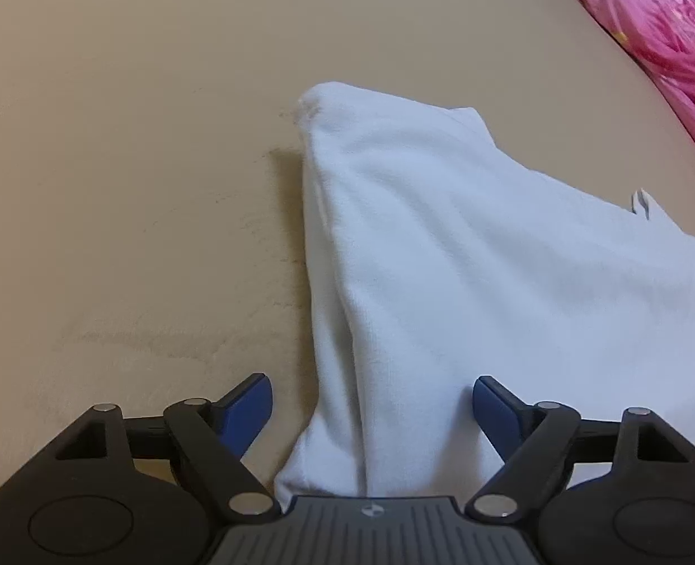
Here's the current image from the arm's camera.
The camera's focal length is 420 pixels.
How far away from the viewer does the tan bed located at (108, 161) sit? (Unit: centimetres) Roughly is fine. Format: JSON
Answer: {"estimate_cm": 18}
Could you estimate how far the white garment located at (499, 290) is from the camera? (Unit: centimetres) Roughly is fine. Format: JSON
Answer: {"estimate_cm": 19}
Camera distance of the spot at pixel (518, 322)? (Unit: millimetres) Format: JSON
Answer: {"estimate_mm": 191}
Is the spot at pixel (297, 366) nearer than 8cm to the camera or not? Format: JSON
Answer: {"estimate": false}
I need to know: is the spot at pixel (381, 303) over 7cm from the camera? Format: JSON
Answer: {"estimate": true}
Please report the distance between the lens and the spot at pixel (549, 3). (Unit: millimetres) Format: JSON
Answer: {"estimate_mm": 682}
